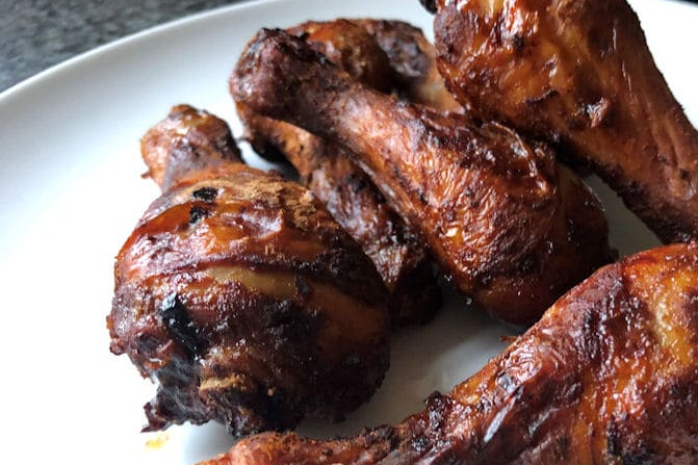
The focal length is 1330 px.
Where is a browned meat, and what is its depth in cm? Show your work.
Location: (443, 180)
Opposite edges: (247, 49), (587, 274)
Apparent span = √((587 − 247)² + (274 − 49)²) = 408 px
Real span ≈ 10.5 cm
Depth = focal length × real span / apparent span = 1330 × 10.5 / 408 = 34.2 cm
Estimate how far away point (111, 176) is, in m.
0.429
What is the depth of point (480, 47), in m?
0.346
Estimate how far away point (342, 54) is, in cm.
39.9
